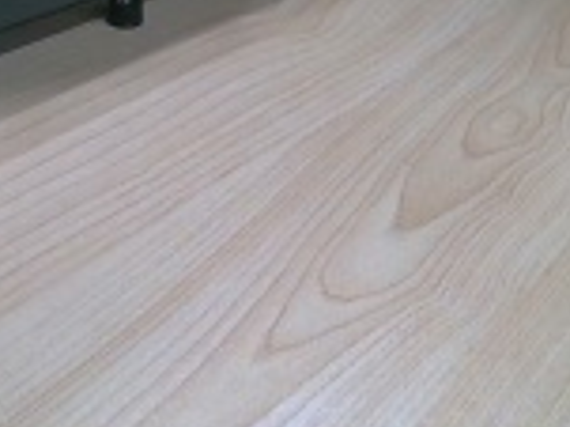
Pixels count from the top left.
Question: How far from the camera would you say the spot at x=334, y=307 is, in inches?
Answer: Around 9.7in.

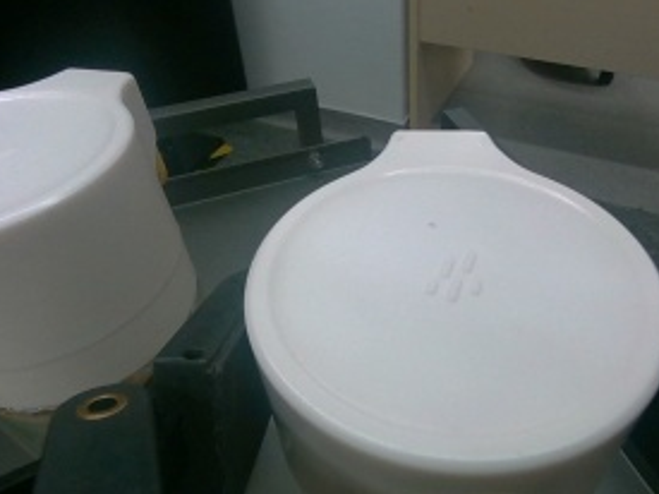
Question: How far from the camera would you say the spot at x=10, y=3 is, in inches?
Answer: Around 52.3in.

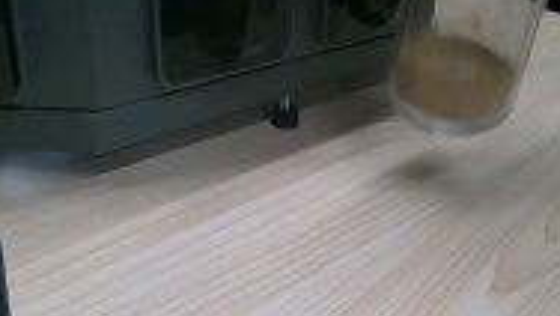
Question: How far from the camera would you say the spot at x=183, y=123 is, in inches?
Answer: Around 13.3in.

